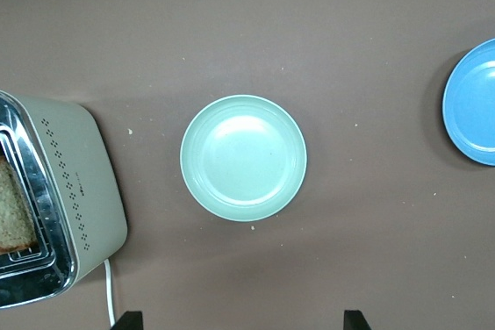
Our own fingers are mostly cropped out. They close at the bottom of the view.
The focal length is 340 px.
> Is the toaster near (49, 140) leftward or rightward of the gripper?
Left.
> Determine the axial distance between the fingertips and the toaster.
~24.1 centimetres.
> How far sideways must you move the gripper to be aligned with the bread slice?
27.4 centimetres left.
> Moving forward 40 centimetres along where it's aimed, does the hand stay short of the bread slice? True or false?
False.
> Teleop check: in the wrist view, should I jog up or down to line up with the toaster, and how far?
9.8 centimetres up.
